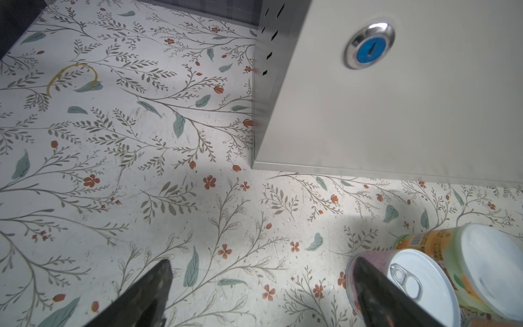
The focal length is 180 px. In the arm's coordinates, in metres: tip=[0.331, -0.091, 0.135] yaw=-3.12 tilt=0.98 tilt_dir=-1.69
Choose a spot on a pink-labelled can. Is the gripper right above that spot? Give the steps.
Pink-labelled can: at (424, 285)
Going straight down, the gripper lands at: (237, 270)
Gap right in the picture: about 0.172 m
Gap up in the picture: about -0.013 m
Picture right, in the arm's axes = (cos(yaw), sin(yaw)) = (cos(-3.12), sin(-3.12)) = (-1.000, -0.022)
Picture up, in the arm's axes = (-sin(yaw), cos(yaw)) = (0.022, -1.000)
Move = gap right * picture right + gap up * picture up = 0.172 * (-1.000, -0.022) + (-0.013) * (0.022, -1.000) = (-0.172, 0.009) m
New position = tip + move = (0.331, -0.091) + (-0.172, 0.009) = (0.159, -0.082) m
Distance to move = sqrt((-0.172)^2 + 0.009^2) = 0.172 m
Lined up (within 0.02 m)? 0.172 >= 0.02, so no
